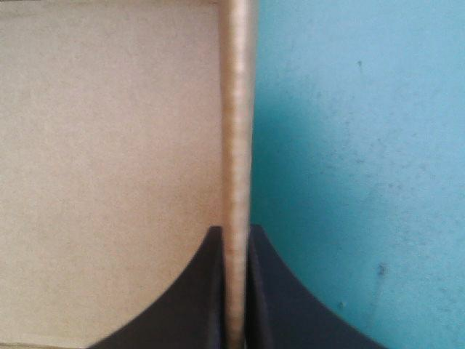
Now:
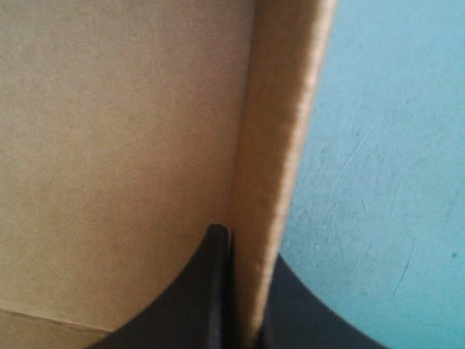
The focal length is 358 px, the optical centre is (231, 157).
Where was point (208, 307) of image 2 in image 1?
on the gripper
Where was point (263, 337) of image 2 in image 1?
on the gripper
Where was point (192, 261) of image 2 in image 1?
on the gripper
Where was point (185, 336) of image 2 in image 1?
on the gripper
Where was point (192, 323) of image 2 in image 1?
on the gripper
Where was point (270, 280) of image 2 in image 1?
on the gripper
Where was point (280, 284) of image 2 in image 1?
on the gripper
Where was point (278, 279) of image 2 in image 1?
on the gripper
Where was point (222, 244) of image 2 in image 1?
on the gripper
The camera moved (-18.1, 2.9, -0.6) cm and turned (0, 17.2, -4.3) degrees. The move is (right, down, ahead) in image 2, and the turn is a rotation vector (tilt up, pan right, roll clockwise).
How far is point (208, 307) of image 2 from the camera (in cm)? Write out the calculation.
In image 1: it moves with the camera, so can't triangulate
Estimated depth: about 7.3 cm
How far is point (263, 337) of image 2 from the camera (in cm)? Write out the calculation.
In image 1: it moves with the camera, so can't triangulate
Estimated depth: about 6.4 cm
